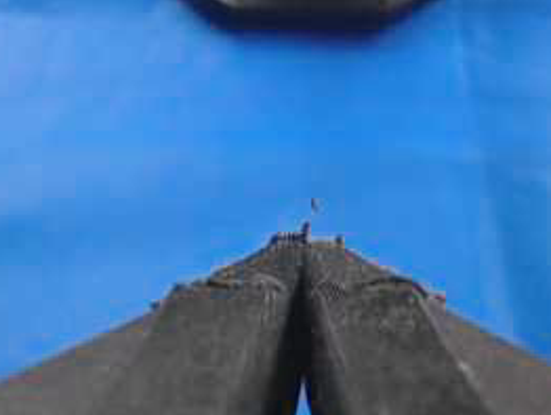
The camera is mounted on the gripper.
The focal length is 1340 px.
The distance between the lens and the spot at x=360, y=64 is 0.707 metres.
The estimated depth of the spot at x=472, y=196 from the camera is 0.618 metres.
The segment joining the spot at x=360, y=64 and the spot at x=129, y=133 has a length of 0.135 metres.
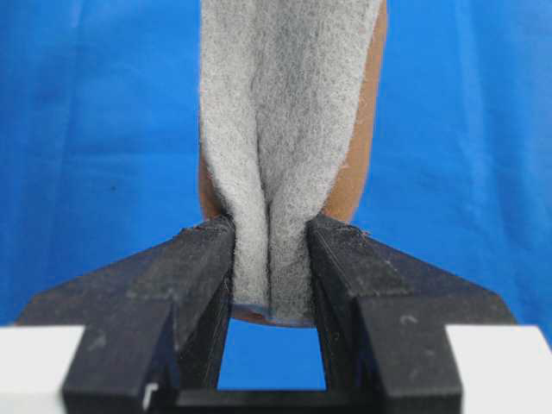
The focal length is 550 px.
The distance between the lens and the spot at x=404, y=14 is 0.363 metres.
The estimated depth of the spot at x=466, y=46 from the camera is 0.353 metres.
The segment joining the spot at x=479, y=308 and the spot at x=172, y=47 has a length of 0.326 metres.
